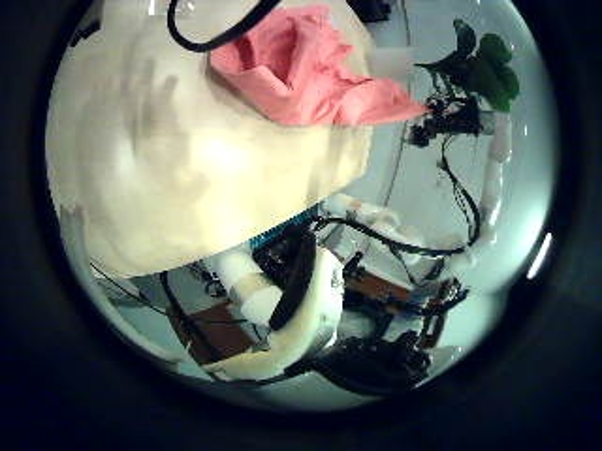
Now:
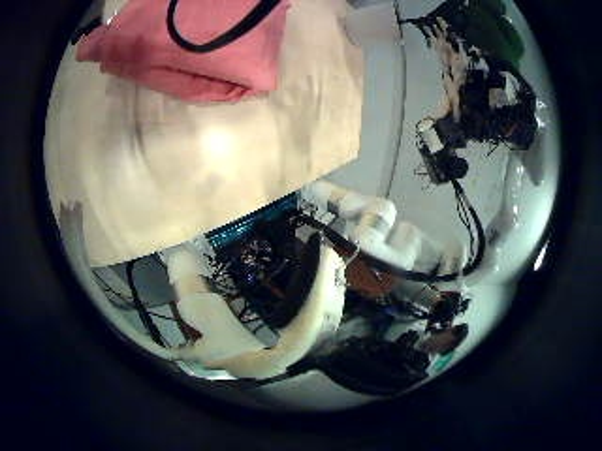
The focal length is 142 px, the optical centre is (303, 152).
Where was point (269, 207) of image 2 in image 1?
[299, 214]
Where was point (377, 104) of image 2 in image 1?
[381, 126]
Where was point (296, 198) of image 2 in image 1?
[317, 208]
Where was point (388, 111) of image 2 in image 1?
[390, 134]
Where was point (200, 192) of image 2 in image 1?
[264, 200]
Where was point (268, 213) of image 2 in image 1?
[297, 219]
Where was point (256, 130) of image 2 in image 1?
[308, 151]
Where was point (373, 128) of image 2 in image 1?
[376, 148]
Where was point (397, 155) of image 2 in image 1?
[396, 173]
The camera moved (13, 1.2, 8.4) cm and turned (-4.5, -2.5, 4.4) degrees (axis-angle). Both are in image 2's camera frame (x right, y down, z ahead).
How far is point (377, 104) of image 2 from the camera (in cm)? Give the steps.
Same point in image 1: (381, 126)
Lens distortion: too large to triangulate
Estimated depth ≈ 99.6 cm
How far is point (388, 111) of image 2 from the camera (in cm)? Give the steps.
Same point in image 1: (390, 134)
Lens distortion: too large to triangulate
Estimated depth ≈ 95.4 cm
